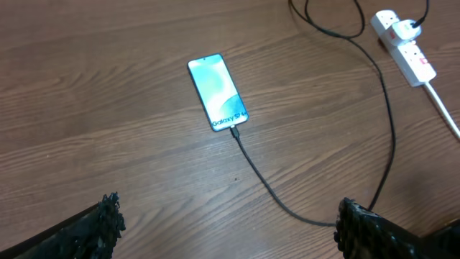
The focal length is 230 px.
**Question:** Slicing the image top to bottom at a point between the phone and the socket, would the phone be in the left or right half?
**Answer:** Left

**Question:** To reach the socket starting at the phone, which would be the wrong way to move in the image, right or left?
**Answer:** Left

